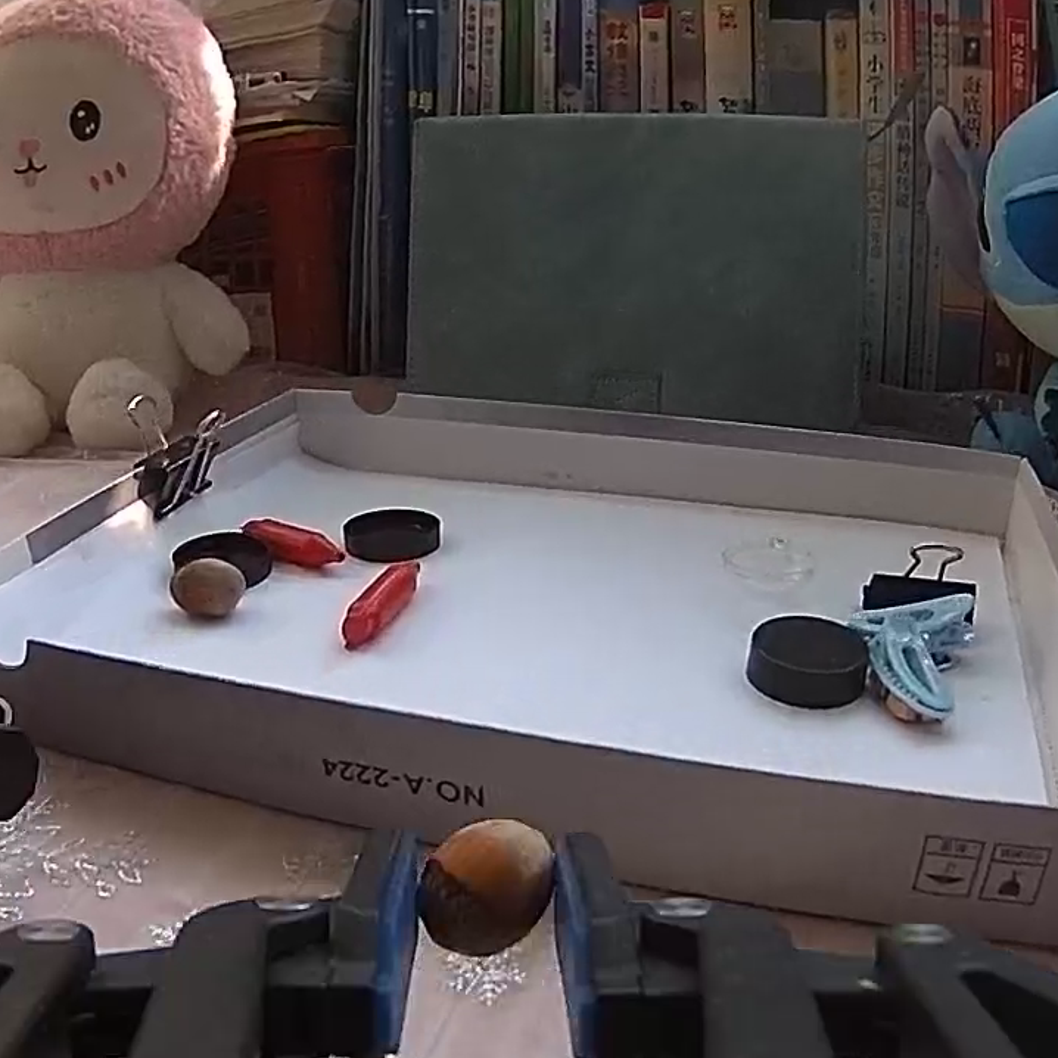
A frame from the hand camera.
- Teleop here, how wide is the black puck at (802, 657) so I can set the jaws?
[A] 0.032 meters
[B] 0.020 meters
[C] 0.052 meters
- [A] 0.032 meters
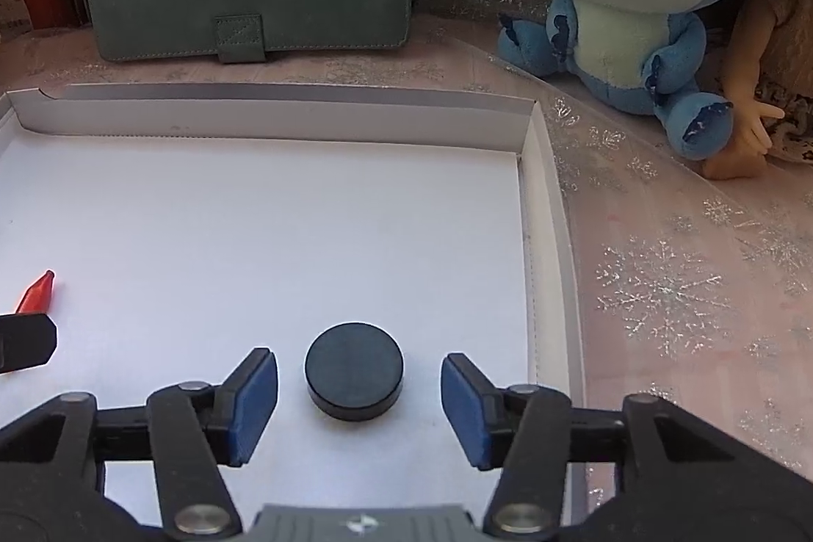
- Teleop here, how wide is the black round disc at (352, 363) so I can set the jaws?
[A] 0.033 meters
[B] 0.004 meters
[C] 0.016 meters
[D] 0.008 meters
- [A] 0.033 meters
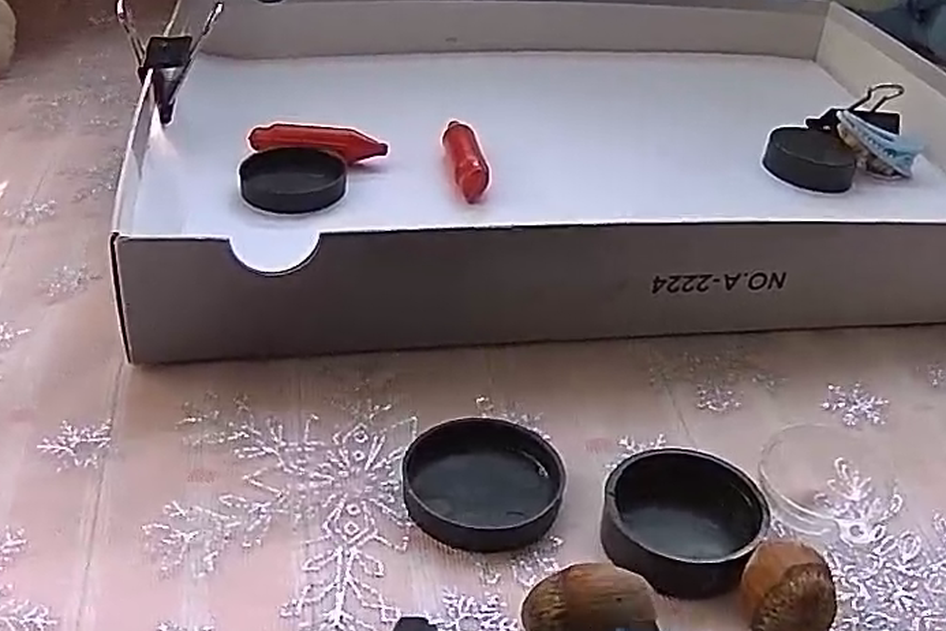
- Teleop here, how wide is the black round cap at (482, 481) so I can set the jaws?
[A] 0.048 meters
[B] 0.034 meters
- [B] 0.034 meters
